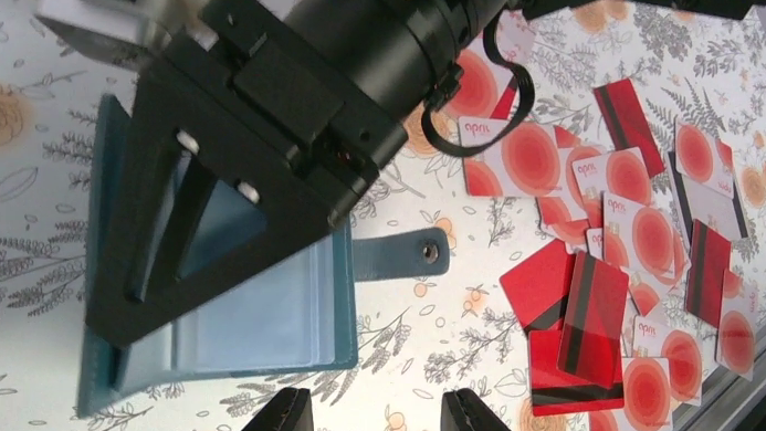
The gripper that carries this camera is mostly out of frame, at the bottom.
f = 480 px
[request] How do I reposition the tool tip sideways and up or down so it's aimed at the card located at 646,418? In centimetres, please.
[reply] Right by 19.6 centimeters, down by 19.0 centimeters.
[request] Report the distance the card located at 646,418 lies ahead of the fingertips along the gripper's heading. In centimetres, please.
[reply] About 18.8 centimeters.
